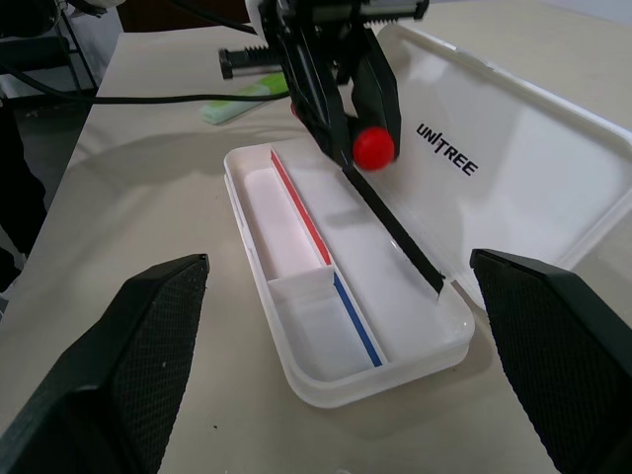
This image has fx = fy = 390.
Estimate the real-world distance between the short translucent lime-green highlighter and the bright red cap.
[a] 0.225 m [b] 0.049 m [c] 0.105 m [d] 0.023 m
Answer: a
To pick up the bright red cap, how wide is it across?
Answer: 0.019 m
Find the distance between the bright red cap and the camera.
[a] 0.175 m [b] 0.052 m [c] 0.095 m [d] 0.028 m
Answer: a
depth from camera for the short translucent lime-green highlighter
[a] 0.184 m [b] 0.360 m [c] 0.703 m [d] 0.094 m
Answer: b
